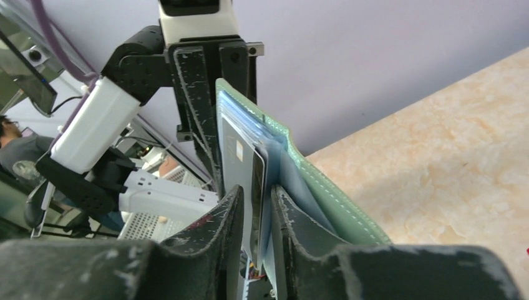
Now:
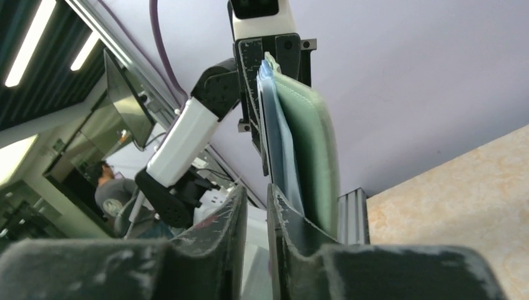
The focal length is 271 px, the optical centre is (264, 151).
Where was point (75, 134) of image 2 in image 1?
out of view
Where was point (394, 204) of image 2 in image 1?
[322, 166]
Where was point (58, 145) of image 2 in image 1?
out of view
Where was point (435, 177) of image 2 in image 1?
[359, 140]
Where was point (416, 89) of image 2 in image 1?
[346, 53]
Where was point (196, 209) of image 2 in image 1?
[121, 195]
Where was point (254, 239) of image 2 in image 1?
[187, 219]
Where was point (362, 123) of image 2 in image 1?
[294, 87]
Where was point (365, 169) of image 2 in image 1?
[298, 130]
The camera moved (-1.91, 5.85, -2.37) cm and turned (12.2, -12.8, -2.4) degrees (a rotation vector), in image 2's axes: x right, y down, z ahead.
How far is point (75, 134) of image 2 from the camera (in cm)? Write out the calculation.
Same point in image 1: out of view, so can't triangulate
Estimated depth ≈ 424.8 cm
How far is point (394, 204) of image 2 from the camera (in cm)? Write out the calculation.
Same point in image 1: (322, 166)
Lens distortion: small
Without the rotation = (322, 166) rotated by (-12.2, 12.8, 2.4) degrees = (391, 233)
Shift in y = 233 − 204 = 29 px
Pixels from centre = 233 − 151 = 82 px
Depth = (focal length × move down − pixels from centre × move ahead) / shift = (271 × 5.85 − 82 × (-2.37)) / 29 = (1585.35 − (-194.34)) / 29 = 1779.69 / 29 = 61.4 cm
